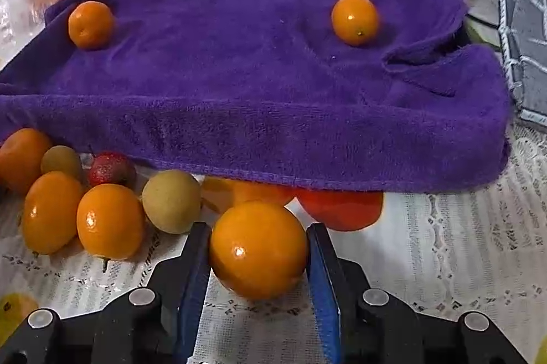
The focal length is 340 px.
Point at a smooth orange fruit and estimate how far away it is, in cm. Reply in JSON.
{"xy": [259, 249], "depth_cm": 10.2}
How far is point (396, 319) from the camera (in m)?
0.07
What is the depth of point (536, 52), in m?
0.16
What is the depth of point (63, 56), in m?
0.27
